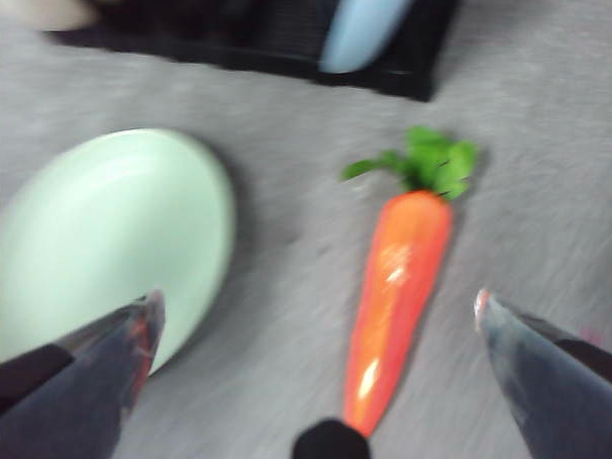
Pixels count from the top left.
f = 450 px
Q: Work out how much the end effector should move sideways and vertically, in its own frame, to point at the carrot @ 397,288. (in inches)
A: It's 1.6 inches right and 2.2 inches down.
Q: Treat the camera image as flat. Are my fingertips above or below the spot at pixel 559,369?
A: In the camera image, the fingertips are above the spot at pixel 559,369.
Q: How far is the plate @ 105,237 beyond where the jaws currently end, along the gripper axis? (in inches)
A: 8.2 inches from the fingertips.
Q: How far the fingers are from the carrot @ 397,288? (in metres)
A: It measures 0.124 metres.
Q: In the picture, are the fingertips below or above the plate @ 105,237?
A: In the picture, the fingertips are below the plate @ 105,237.
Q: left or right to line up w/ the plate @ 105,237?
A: It's left for the plate @ 105,237.
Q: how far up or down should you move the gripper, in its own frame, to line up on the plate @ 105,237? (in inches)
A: It's 2.8 inches down.
